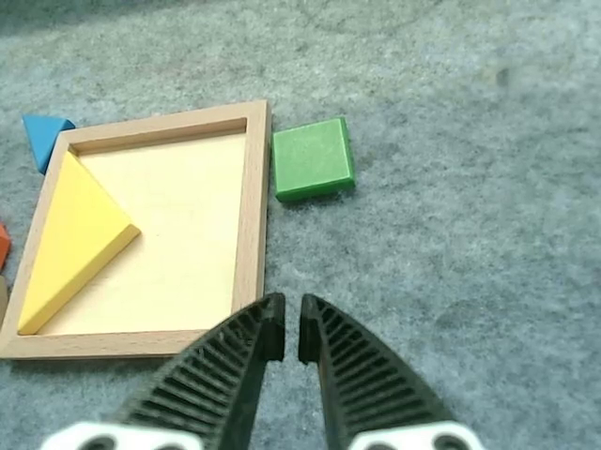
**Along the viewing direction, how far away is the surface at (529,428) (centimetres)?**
Roughly 13.7 cm.

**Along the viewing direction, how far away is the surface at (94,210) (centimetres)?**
Roughly 20.1 cm.

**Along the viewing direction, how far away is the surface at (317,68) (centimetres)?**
Roughly 22.0 cm.

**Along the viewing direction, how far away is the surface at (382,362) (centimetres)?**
Roughly 9.5 cm.

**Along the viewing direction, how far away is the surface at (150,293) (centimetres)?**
Roughly 18.6 cm.

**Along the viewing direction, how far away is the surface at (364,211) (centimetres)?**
Roughly 18.1 cm.

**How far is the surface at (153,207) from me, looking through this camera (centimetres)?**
Roughly 20.5 cm.

